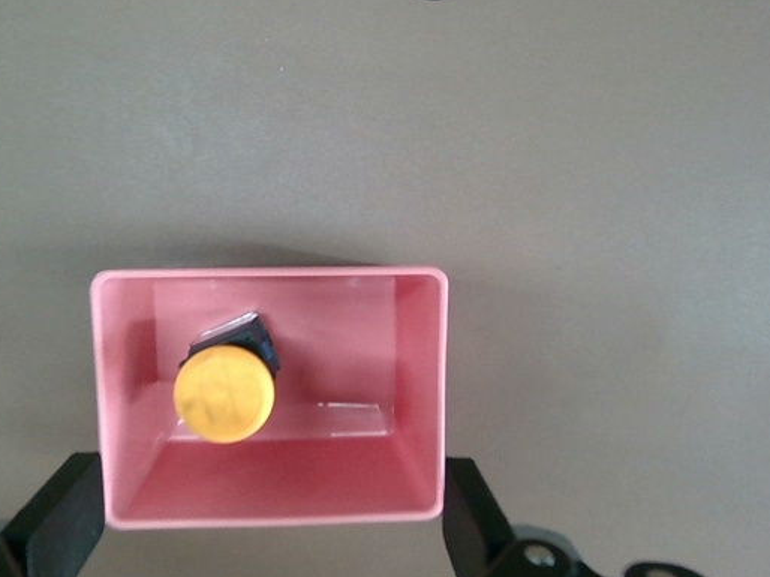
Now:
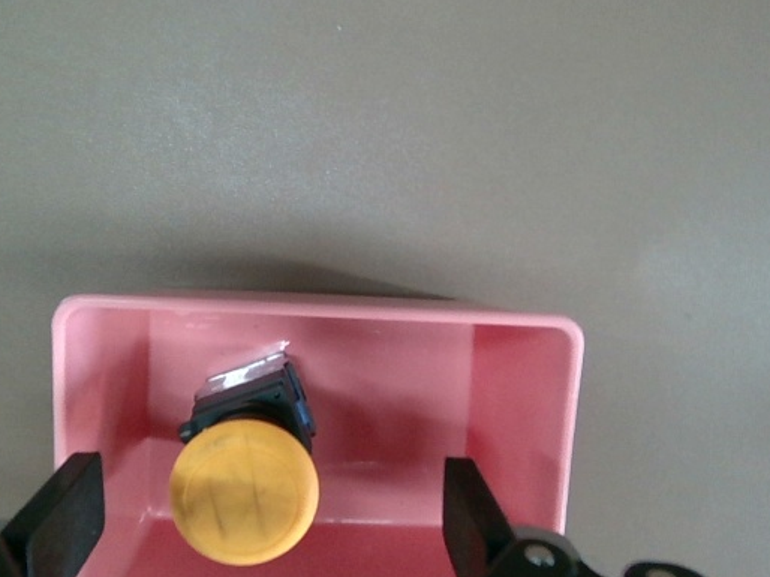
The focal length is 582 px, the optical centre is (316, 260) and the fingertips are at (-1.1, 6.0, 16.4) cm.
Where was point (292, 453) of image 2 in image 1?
[254, 365]
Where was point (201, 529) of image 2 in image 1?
[197, 418]
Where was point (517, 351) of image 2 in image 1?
[414, 297]
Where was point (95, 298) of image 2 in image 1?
[118, 272]
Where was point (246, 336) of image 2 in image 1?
[226, 301]
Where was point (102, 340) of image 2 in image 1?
[124, 304]
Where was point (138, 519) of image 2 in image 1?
[154, 440]
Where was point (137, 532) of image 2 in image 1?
[153, 449]
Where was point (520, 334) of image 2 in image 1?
[413, 284]
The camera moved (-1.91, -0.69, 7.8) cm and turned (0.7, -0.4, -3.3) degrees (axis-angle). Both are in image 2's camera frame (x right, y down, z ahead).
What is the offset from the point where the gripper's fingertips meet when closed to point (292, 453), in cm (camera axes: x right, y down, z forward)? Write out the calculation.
In image 1: (254, 365)
Lens distortion: small
Without the rotation = (254, 365) rotated by (-0.7, 0.4, 3.3) degrees = (252, 369)
Disparity in y = 369 - 453 = -84 px
Pixels from centre = 369 - 260 = 109 px
Depth = (focal length * move down - pixels from centre * move ahead) / disparity = (582 * (-0.69) - 109 * 7.8) / (-84) = (-401.58 - 850.2) / (-84) = -1251.78 / (-84) = 14.9 cm
Right of the camera = (x - centre x) * depth / focal length = (292 - 316) * 14.9 / 582 = -0.6 cm
Down from the camera = (y - centre y) * depth / focal length = (453 - 260) * 14.9 / 582 = 4.9 cm
Offset = (right, down, depth) - fingertips = (-0.6, 4.9, 14.9) - (-1.1, 6.0, 16.4) = (0.5, -1.1, -1.5) cm
Would the fingertips close on that exact spot? maybe
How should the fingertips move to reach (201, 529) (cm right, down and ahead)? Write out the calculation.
In image 1: (197, 418)
Lens distortion: small
Without the rotation = (197, 418) rotated by (-0.7, 0.4, 3.3) degrees = (192, 418)
Disparity in y = 418 - 529 = -111 px
Pixels from centre = 418 - 260 = 158 px
Depth = (focal length * move down - pixels from centre * move ahead) / disparity = (582 * (-0.69) - 158 * 7.8) / (-111) = (-401.58 - 1232.4) / (-111) = -1633.98 / (-111) = 14.7 cm
Right of the camera = (x - centre x) * depth / focal length = (201 - 316) * 14.7 / 582 = -2.9 cm
Down from the camera = (y - centre y) * depth / focal length = (529 - 260) * 14.7 / 582 = 6.8 cm
Offset = (right, down, depth) - fingertips = (-2.9, 6.8, 14.7) - (-1.1, 6.0, 16.4) = (-1.8, 0.8, -1.7) cm
Would the fingertips close on that exact spot? yes
